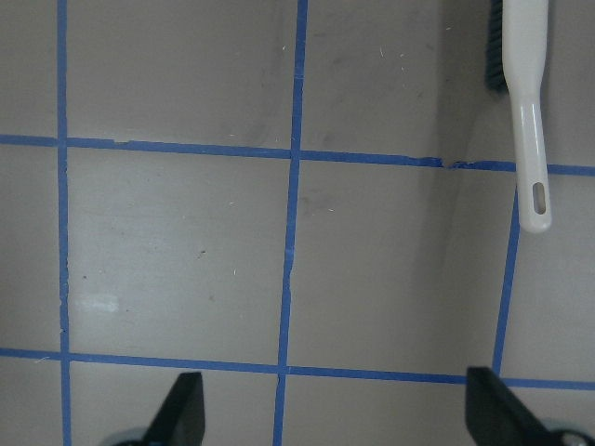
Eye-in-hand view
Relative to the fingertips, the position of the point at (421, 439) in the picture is lower.
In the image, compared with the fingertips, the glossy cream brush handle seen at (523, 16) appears higher.
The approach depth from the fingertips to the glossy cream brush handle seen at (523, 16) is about 0.24 m.
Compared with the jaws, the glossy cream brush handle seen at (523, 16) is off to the right.
